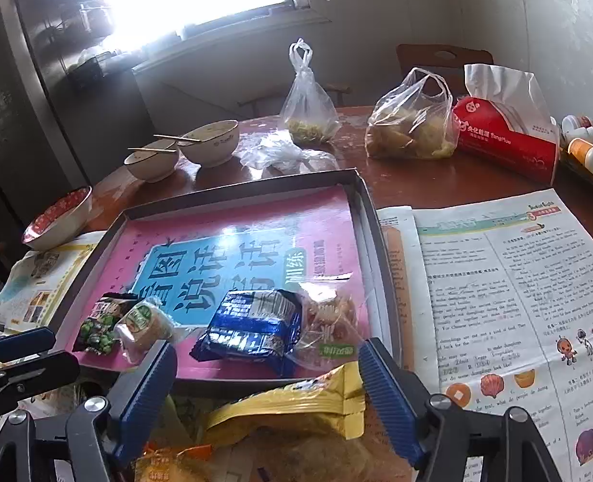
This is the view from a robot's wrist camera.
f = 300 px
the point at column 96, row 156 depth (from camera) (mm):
869
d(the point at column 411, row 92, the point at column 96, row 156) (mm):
1026
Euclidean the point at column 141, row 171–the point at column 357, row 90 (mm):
1018
